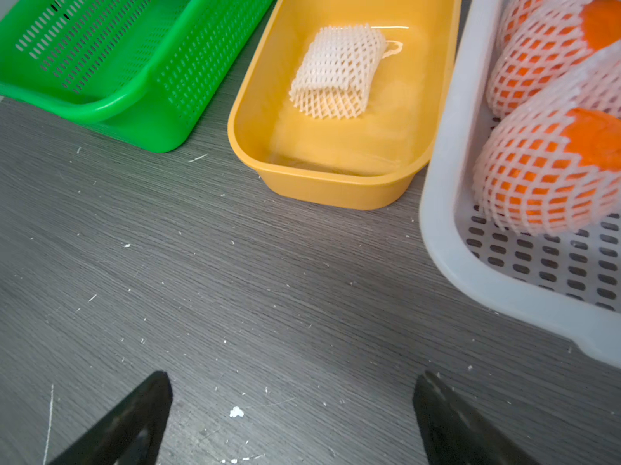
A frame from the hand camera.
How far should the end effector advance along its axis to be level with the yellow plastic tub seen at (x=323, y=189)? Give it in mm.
125 mm from the fingertips.
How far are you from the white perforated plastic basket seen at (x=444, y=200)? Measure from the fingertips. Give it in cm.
9.3 cm away.
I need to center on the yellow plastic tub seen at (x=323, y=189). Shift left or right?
That's right.
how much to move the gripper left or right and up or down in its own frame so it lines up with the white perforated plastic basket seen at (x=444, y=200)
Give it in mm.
You'd move 64 mm to the right and 49 mm up.
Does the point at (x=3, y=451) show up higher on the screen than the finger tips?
No.
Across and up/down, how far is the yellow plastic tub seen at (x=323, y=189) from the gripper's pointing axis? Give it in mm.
To center the yellow plastic tub seen at (x=323, y=189) on the tool axis, the gripper moves 19 mm to the right and 30 mm up.
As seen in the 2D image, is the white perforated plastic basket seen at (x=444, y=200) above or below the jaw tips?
The white perforated plastic basket seen at (x=444, y=200) appears above the jaw tips in the 2D image.
